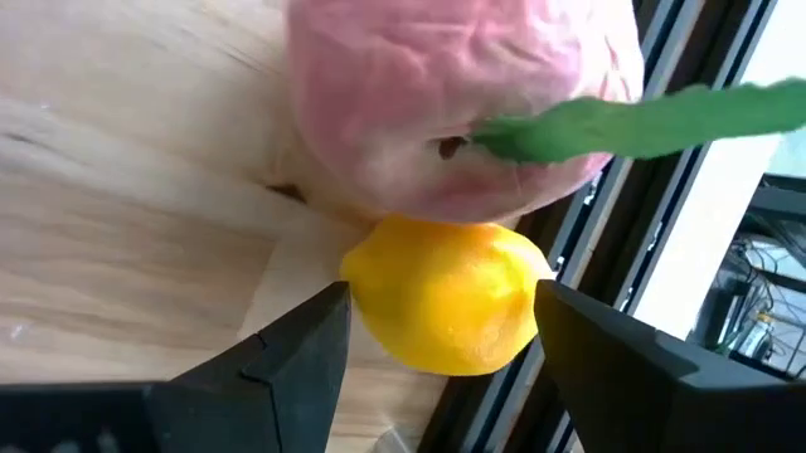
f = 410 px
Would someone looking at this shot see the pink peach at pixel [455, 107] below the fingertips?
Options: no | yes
no
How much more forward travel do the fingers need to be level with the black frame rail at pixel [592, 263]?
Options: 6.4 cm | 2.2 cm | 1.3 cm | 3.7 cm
6.4 cm
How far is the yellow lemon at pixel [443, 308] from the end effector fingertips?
0.9 cm
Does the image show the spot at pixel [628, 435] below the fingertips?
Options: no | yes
yes
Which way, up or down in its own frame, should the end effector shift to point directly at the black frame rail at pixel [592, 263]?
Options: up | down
down
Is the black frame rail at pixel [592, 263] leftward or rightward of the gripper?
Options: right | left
right
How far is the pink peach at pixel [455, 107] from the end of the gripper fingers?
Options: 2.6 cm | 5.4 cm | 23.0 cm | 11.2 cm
5.4 cm
